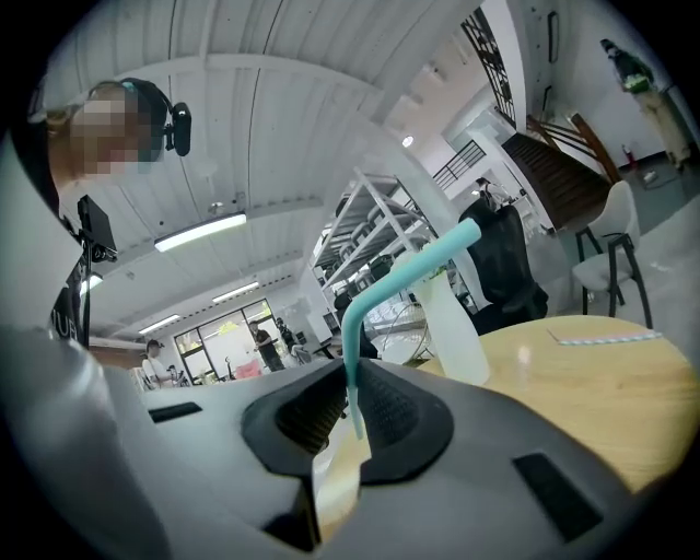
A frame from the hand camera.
Find a teal bendy straw and give the pixel.
(405, 271)
Please determine whether pixel (485, 290) is closer to the camera than pixel (300, 150). True or false?
True.
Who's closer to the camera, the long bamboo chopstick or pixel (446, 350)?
No long bamboo chopstick in view, so I can't say.
